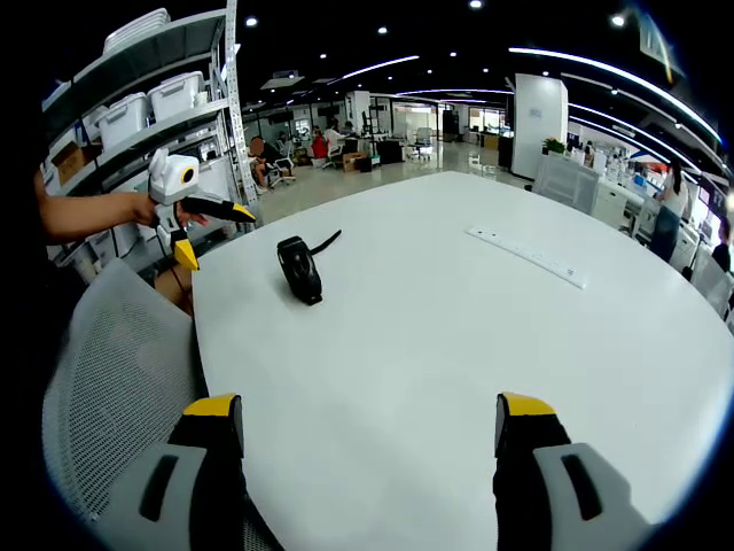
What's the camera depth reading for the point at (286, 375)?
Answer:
26.4 centimeters.
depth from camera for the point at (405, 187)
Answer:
83.2 centimeters.
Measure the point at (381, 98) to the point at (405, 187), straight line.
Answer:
591.8 centimeters.
